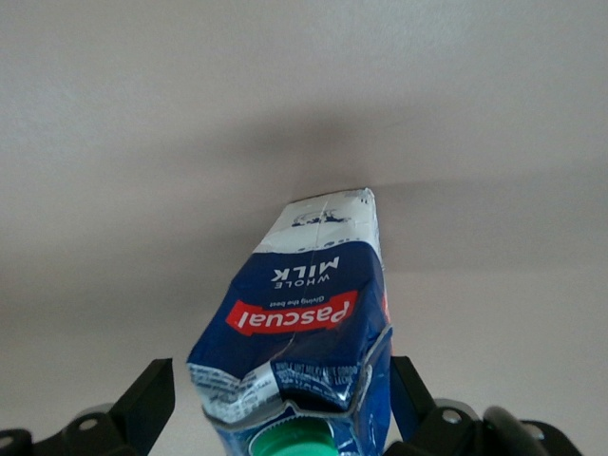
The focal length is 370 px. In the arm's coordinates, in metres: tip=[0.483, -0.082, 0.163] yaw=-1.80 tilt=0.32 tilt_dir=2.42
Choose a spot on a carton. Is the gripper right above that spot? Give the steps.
Carton: at (313, 304)
Going straight down, the gripper lands at: (282, 363)
Offset right in the picture ≈ 0.014 m
Offset up in the picture ≈ 0.029 m
Picture right, in the arm's axes = (cos(yaw), sin(yaw)) = (cos(-1.80), sin(-1.80)) = (-0.227, -0.974)
Picture up, in the arm's axes = (-sin(yaw), cos(yaw)) = (0.974, -0.227)
Move = offset right × picture right + offset up × picture up = 0.014 × (-0.227, -0.974) + 0.029 × (0.974, -0.227) = (0.025, -0.020) m
New position = tip + move = (0.483, -0.082) + (0.025, -0.020) = (0.508, -0.102) m
Length of the move = √(0.025² + (-0.020)²) = 0.032 m
Lined up (within 0.02 m)? 0.032 ≥ 0.02, so no
